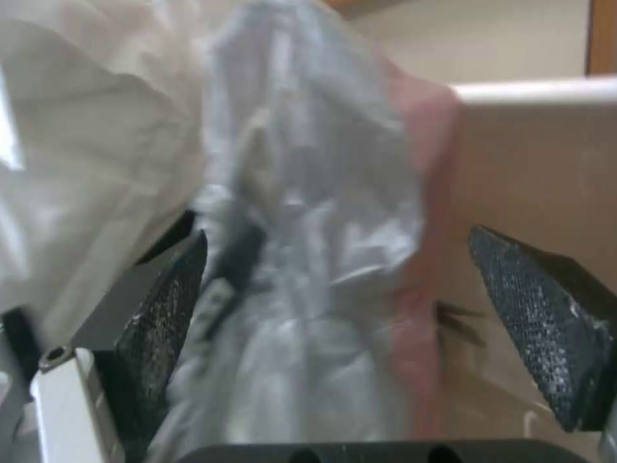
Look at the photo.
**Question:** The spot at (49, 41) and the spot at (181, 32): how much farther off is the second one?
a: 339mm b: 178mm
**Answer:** b: 178mm

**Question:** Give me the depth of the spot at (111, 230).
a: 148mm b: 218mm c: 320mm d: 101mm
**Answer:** c: 320mm

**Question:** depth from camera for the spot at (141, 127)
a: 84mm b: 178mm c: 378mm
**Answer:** c: 378mm

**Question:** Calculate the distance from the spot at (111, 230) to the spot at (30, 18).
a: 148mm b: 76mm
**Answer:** a: 148mm

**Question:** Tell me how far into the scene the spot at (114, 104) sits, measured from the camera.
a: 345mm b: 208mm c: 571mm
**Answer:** a: 345mm

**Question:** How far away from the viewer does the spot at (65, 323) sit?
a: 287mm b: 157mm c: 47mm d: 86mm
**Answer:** a: 287mm

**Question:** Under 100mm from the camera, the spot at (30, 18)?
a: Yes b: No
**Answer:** b: No

